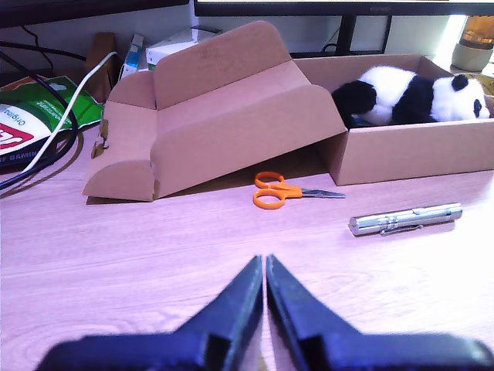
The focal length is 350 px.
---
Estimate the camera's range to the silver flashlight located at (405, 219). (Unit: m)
~0.322 meters.
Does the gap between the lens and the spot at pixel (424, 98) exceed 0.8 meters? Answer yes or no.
No.
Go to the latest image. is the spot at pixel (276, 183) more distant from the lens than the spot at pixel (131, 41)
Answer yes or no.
No.
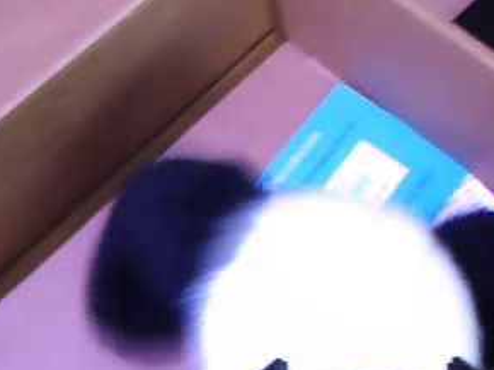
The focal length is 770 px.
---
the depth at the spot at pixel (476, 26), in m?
~0.315 meters.
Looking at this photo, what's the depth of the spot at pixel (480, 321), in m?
~0.264 meters.
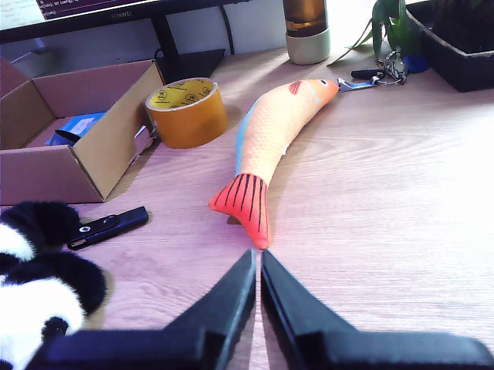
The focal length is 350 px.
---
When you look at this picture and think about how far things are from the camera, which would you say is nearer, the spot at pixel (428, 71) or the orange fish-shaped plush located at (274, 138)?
The orange fish-shaped plush located at (274, 138).
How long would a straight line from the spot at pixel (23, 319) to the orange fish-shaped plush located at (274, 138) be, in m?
~0.226 meters.
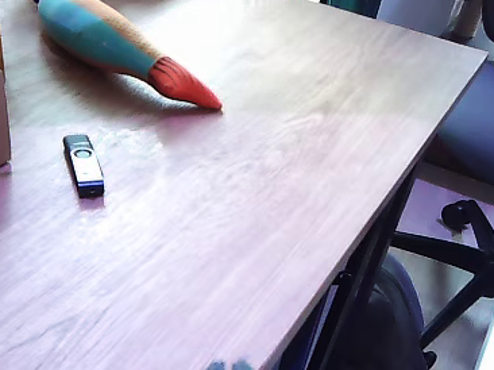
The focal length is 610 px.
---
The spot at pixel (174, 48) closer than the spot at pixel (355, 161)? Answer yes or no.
No.
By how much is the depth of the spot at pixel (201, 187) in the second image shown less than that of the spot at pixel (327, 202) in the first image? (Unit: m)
0.108 meters.
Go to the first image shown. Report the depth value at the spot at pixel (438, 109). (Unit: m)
~0.400 meters.
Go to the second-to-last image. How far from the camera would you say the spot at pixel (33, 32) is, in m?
~0.540 meters.
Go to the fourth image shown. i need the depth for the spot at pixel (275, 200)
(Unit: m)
~0.434 meters.
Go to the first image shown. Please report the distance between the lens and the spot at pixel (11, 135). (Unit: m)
~0.393 meters.
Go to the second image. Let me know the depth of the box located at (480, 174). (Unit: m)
~0.285 meters.
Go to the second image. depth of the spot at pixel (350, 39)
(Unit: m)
~0.289 meters.
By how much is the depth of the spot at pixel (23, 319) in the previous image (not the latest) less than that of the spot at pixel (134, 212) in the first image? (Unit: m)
0.130 meters.
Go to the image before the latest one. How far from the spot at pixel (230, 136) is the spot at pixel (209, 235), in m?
~0.156 meters.
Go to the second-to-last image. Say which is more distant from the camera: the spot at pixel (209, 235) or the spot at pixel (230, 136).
The spot at pixel (230, 136).
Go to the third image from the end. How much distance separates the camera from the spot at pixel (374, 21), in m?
~0.267 meters.
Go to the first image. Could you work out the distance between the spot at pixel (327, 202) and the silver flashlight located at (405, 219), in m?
~0.074 meters.
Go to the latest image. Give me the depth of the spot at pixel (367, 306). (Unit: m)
~0.969 meters.
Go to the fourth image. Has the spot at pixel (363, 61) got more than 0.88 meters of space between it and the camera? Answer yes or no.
No.
